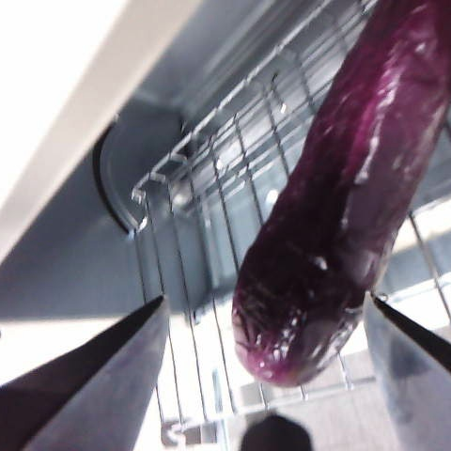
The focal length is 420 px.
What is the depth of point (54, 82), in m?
0.082
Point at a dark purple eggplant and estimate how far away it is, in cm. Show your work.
Location: (356, 188)
Edges: (300, 155), (409, 207)
Size in pixels = sqrt((409 - 300)^2 + (207 - 155)^2) = 121 px
Actual size ≈ 4.0 cm
Distance from the camera = focal length * actual size / size in pixels = 420 * 4.0 / 121 = 13.9 cm
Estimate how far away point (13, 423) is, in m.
0.061
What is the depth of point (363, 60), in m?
0.140
